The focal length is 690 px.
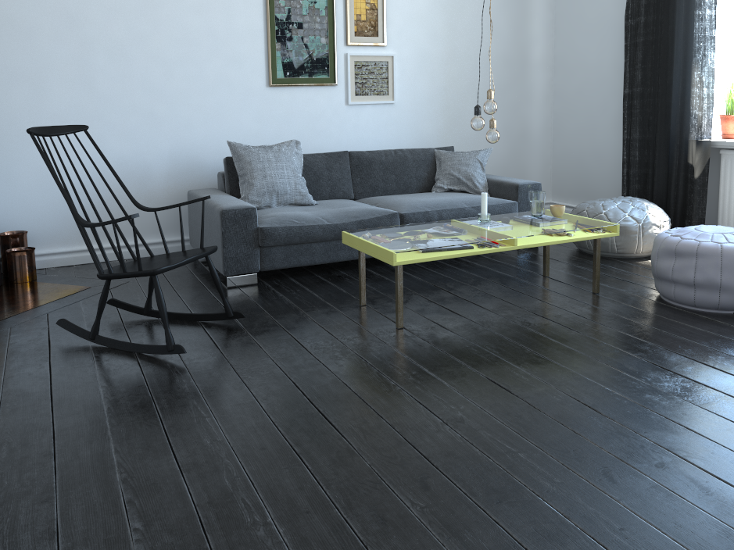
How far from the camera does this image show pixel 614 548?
1.78m

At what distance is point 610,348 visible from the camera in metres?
3.07

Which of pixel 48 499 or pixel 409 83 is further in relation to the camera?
pixel 409 83

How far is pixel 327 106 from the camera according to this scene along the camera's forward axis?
5.35 meters

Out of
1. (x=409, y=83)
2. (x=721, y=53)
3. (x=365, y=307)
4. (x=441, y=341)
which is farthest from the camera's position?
(x=409, y=83)

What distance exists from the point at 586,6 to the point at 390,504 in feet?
16.7

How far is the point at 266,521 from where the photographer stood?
192 cm

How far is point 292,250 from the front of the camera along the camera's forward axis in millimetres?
4258

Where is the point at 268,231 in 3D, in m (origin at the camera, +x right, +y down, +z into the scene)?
(-0.59, -0.26, 4.13)

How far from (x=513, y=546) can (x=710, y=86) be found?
13.2 feet

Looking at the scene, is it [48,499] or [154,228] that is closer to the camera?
[48,499]

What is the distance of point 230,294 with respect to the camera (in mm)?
4028

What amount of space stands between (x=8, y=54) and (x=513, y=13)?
406 cm

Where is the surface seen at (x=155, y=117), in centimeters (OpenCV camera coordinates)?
(-151, -112, 482)

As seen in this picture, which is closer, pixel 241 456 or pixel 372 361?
pixel 241 456

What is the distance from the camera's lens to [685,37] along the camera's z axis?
4.73 meters

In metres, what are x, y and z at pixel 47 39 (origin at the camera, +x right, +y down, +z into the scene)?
(-2.12, -1.55, 4.41)

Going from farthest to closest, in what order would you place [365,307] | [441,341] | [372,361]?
[365,307] → [441,341] → [372,361]

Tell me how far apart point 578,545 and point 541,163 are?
16.4ft

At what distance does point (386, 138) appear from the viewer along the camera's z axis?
18.5 feet

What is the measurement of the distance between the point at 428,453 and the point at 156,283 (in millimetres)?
1464

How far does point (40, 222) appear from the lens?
467 centimetres

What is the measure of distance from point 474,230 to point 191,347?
7.96 m
